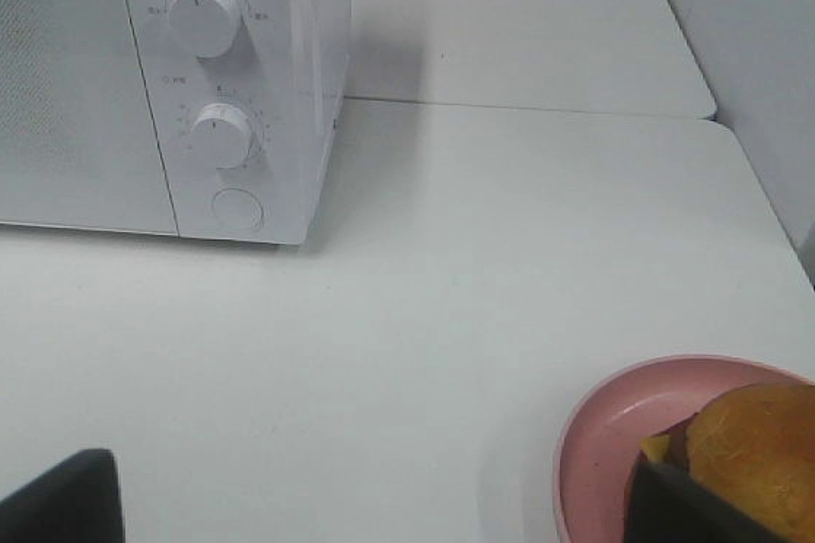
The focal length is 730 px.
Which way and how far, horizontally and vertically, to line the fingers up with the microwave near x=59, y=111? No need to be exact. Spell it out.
left: one hundred ninety-four millimetres; up: twenty-nine millimetres

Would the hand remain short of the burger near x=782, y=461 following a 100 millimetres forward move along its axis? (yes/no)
yes

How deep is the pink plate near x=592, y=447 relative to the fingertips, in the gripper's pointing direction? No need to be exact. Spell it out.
two hundred fifty-three millimetres

